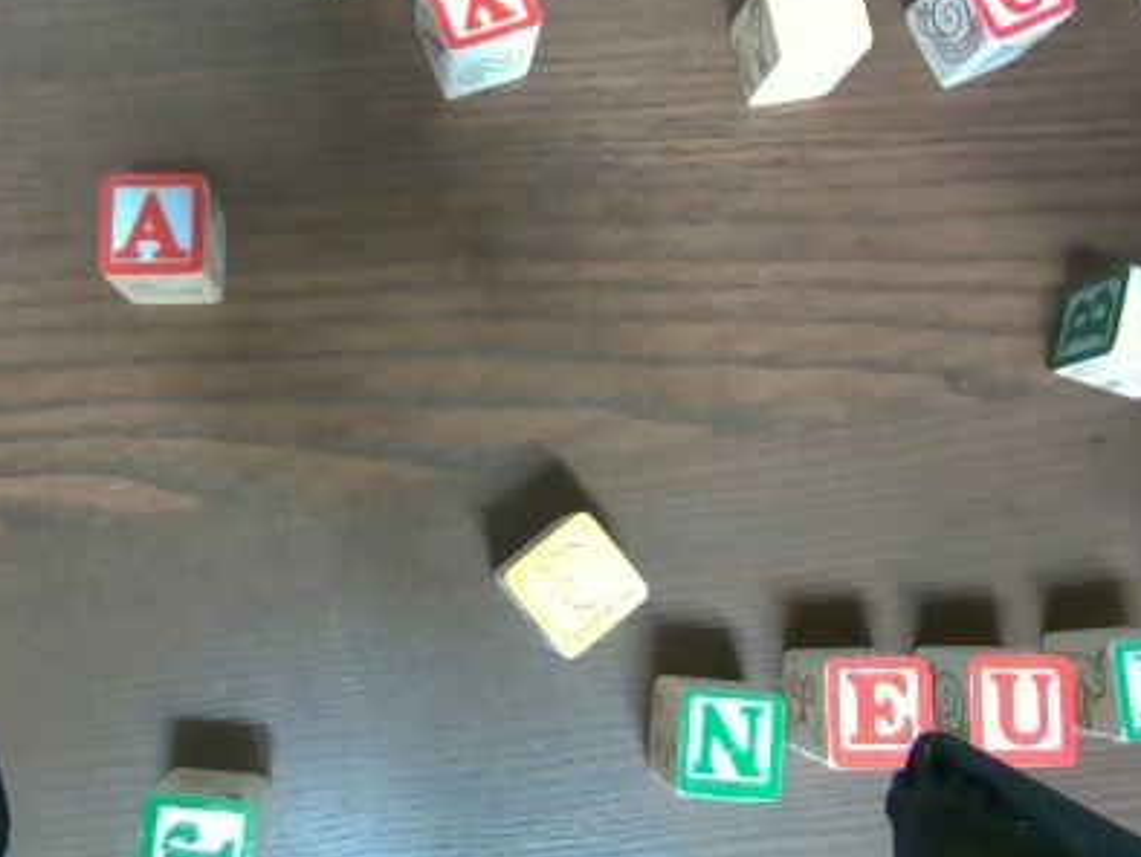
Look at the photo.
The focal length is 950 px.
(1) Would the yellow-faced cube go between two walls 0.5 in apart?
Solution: no
